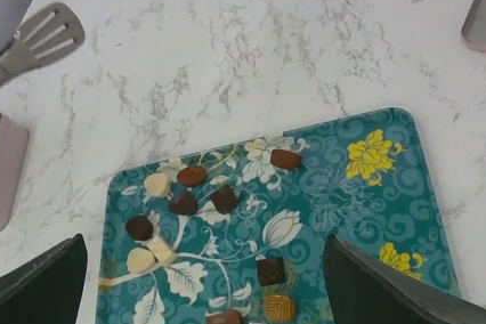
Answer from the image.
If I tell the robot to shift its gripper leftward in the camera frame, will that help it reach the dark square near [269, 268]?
no
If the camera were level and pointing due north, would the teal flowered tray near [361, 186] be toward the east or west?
east
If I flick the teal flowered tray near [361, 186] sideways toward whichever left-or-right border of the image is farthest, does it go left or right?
left
